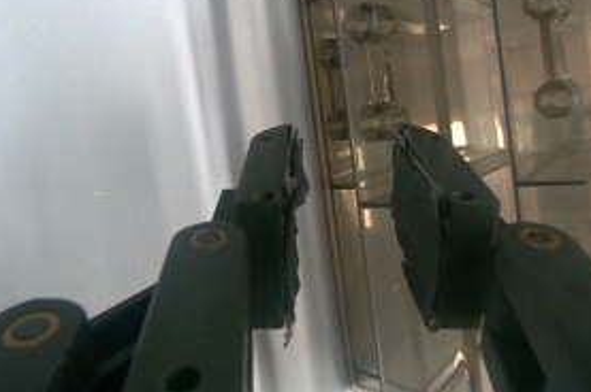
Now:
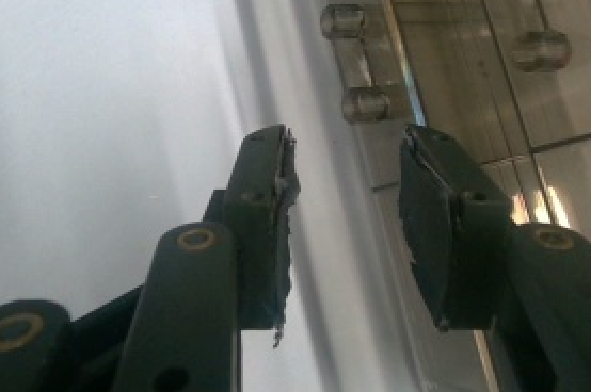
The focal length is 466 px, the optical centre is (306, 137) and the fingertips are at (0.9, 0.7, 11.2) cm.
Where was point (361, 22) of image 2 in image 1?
[394, 29]
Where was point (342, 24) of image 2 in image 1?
[375, 28]
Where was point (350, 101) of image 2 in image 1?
[375, 116]
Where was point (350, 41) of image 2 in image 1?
[377, 48]
